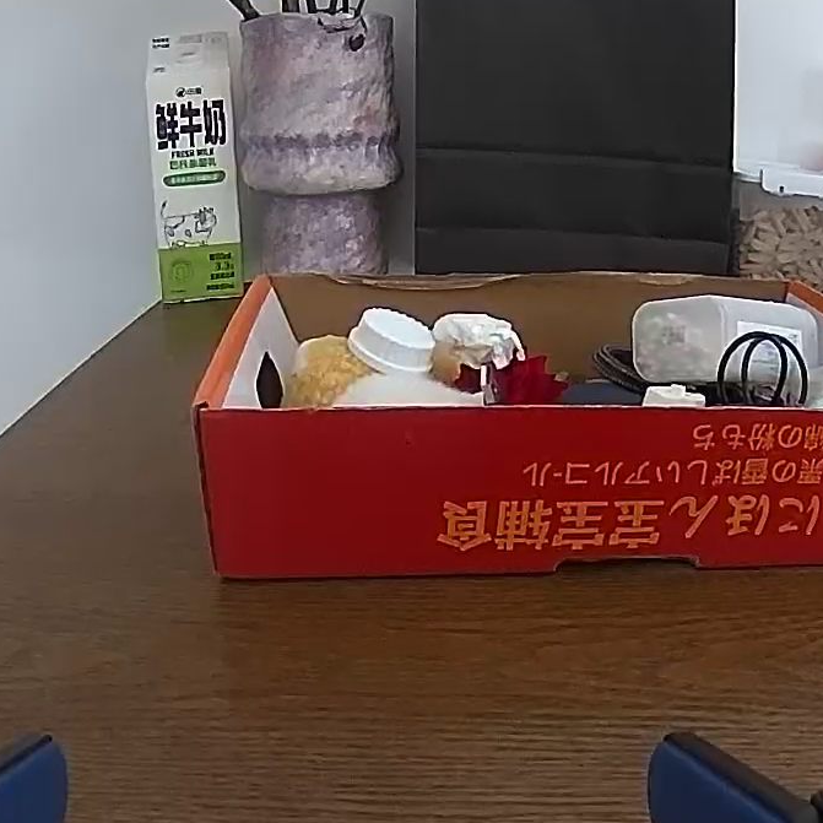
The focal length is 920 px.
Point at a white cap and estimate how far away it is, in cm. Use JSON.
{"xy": [390, 339], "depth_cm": 40.8}
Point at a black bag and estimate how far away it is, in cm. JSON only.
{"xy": [574, 45], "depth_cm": 63.0}
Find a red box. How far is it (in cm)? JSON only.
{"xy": [513, 488], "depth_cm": 33.2}
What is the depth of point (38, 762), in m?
0.123
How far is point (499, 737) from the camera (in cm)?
27.2
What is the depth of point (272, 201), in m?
0.726
